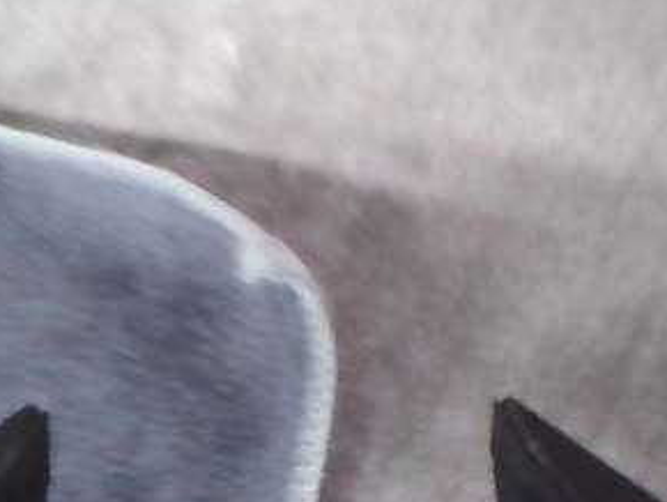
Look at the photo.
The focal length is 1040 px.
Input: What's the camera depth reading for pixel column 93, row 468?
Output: Its depth is about 0.198 m.
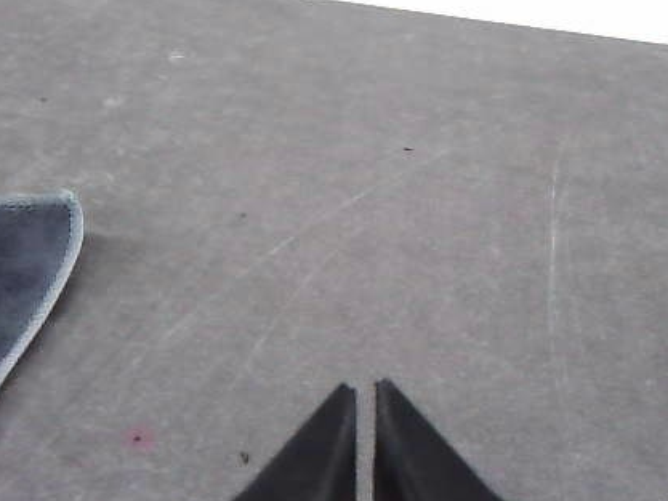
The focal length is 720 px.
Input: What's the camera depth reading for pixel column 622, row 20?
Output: Its depth is about 0.670 m.
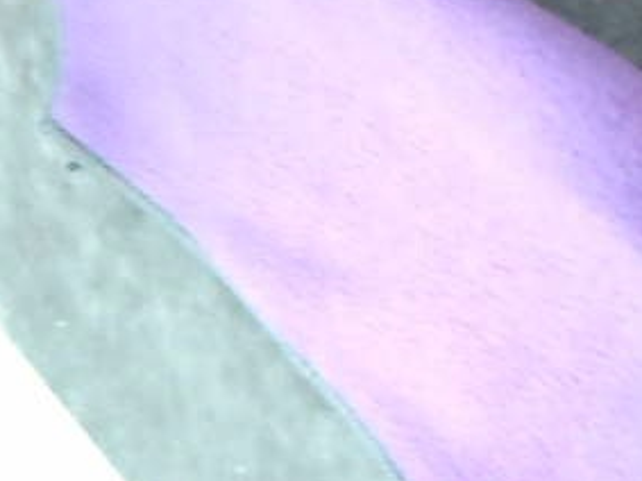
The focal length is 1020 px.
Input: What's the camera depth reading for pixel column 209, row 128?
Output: Its depth is about 0.269 m.
